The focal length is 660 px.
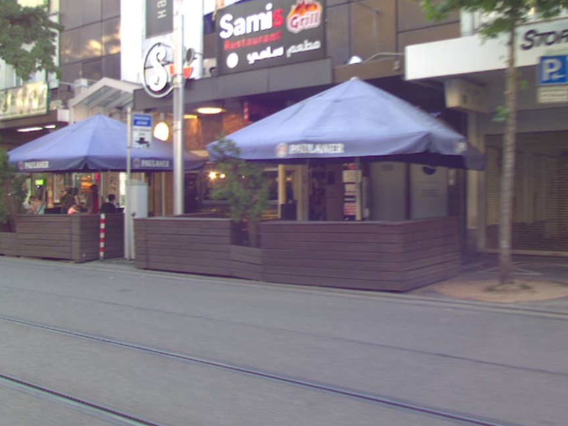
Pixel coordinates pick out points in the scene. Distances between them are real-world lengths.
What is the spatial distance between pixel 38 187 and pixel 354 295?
17.7m

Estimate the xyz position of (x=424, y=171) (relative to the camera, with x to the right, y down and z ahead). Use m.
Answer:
(3.20, -0.94, 15.38)

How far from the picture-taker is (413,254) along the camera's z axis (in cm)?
963

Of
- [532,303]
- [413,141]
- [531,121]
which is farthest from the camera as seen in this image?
[531,121]

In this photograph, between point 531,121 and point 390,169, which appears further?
point 390,169

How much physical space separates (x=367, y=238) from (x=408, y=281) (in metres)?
0.81

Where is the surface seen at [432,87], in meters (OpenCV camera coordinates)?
(2.95, -2.43, 13.26)

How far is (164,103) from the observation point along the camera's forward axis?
16.2 m

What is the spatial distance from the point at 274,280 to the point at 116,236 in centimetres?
523

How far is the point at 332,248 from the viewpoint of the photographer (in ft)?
32.9

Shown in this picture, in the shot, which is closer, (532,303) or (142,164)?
(532,303)

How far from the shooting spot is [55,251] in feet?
47.3

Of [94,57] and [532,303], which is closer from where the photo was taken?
[532,303]

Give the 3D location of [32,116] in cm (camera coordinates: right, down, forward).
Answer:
(-764, -283, 1970)

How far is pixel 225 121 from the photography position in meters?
17.5

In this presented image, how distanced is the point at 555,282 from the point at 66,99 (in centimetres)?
1799

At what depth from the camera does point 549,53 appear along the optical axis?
10.1 meters

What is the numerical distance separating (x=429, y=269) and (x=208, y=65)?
930 centimetres

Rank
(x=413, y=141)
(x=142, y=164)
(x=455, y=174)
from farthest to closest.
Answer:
(x=142, y=164), (x=455, y=174), (x=413, y=141)

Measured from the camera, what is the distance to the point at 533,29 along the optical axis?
10695 millimetres

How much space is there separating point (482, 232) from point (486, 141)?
73.9 inches

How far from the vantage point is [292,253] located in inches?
412

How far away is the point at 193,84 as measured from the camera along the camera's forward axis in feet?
51.0
